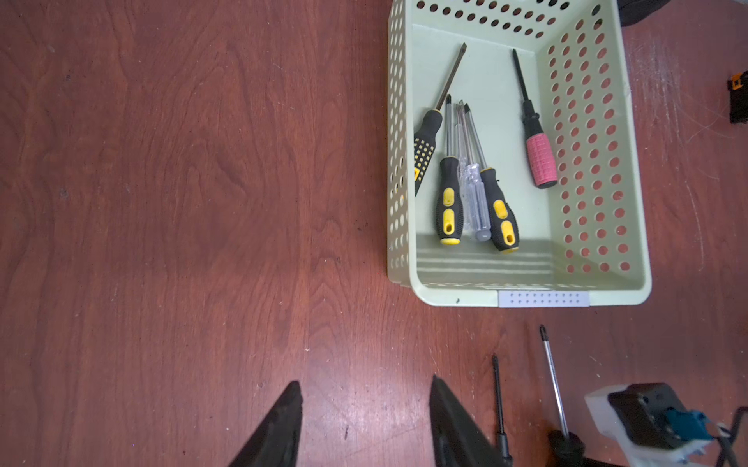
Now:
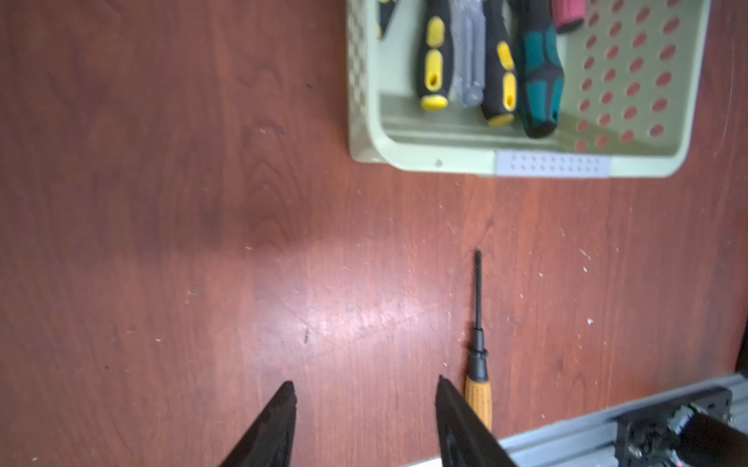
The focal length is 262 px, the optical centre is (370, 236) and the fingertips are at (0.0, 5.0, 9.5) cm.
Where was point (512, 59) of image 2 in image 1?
[506, 211]
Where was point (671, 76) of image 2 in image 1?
[626, 228]
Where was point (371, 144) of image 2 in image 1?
[410, 286]
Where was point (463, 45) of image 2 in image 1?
[470, 201]
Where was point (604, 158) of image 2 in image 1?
[583, 292]
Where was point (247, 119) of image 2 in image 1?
[315, 253]
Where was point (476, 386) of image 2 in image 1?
out of view
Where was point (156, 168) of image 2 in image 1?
[250, 288]
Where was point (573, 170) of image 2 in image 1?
[559, 302]
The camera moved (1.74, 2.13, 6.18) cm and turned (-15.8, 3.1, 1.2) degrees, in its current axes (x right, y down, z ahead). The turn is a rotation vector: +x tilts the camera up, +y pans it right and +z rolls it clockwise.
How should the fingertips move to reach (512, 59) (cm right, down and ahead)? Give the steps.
Same point in image 1: (506, 211)
Lens distortion: small, but non-square pixels can throw off triangulation
Depth by eye ~ 19.3 cm
Right of the camera ~ 10.5 cm
Down from the camera ~ -12.2 cm
From the fingertips = (right, down, depth) - fingertips = (10.5, -12.2, 19.3) - (0.0, 5.0, 9.5) = (10.5, -17.2, 9.8) cm
If I closed now, would that point be between the fingertips? no
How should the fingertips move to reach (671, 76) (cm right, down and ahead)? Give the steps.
Same point in image 1: (626, 228)
Lens distortion: small, but non-square pixels can throw off triangulation
Depth by eye ~ 16.6 cm
Right of the camera ~ 19.2 cm
Down from the camera ~ -9.6 cm
From the fingertips = (right, down, depth) - fingertips = (19.2, -9.6, 16.6) - (0.0, 5.0, 9.5) = (19.2, -14.6, 7.1) cm
If I closed now, would that point be between the fingertips? no
